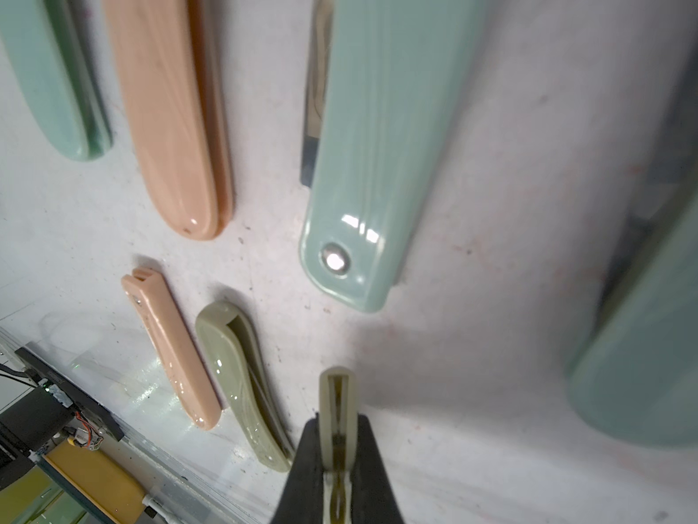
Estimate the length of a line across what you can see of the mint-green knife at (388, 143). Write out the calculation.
True size ≈ 1.9 cm
Endpoints: (323, 121), (437, 160)
Size in pixels = √((437 - 323)² + (160 - 121)²) = 120 px
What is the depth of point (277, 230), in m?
0.079
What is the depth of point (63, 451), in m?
0.650
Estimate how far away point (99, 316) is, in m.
0.189
